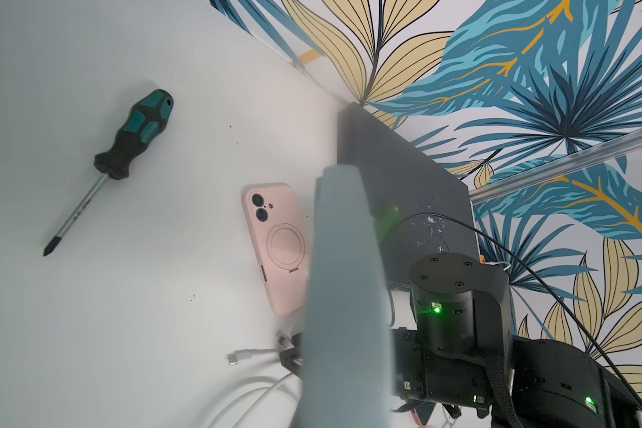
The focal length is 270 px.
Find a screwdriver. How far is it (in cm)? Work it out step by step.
Pixel: (118, 148)
Edge pixels: (43, 254), (167, 93)
Span in the image = sqrt((167 - 43)**2 + (254 - 93)**2) = 203 px
Real span ~ 16.9 cm
Depth = focal length * real span / span in the image = 270 * 16.9 / 203 = 22.5 cm
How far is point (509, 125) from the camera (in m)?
0.617
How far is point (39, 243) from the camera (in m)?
0.207
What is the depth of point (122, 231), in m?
0.244
